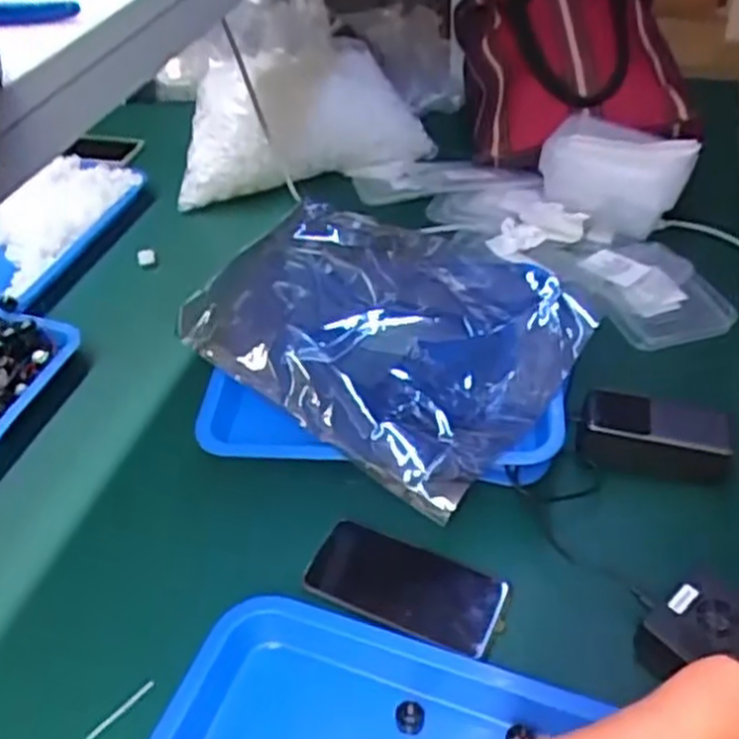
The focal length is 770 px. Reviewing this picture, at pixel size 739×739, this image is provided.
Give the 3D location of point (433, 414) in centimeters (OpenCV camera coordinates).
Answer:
(5.6, 3.9, 67.5)

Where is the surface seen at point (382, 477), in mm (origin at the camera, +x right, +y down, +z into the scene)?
(11, 91, 651)

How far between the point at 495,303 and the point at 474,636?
0.963ft

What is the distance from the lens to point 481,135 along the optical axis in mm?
1093

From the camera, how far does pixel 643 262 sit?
2.927 feet

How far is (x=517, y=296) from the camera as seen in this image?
71.3cm

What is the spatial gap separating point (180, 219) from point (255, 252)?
262 millimetres

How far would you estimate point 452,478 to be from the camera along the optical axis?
0.640m

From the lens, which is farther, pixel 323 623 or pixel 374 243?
pixel 374 243

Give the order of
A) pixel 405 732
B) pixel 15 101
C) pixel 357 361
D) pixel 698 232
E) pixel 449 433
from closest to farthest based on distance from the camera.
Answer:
pixel 405 732, pixel 449 433, pixel 357 361, pixel 698 232, pixel 15 101

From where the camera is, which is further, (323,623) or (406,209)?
(406,209)

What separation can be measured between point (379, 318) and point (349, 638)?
0.280 m

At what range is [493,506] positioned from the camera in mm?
676

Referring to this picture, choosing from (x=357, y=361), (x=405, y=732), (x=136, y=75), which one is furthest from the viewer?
(x=136, y=75)

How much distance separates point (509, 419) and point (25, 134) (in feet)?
3.067

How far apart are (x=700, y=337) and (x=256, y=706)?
0.583 m

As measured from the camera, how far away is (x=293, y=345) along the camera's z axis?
73.8 centimetres

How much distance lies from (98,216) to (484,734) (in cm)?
78.4

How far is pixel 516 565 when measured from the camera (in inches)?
25.73

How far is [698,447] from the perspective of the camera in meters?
0.676

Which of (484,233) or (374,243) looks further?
(484,233)

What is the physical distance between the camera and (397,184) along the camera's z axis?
94.9cm

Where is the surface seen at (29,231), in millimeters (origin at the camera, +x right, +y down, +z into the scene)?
(-426, -173, 968)
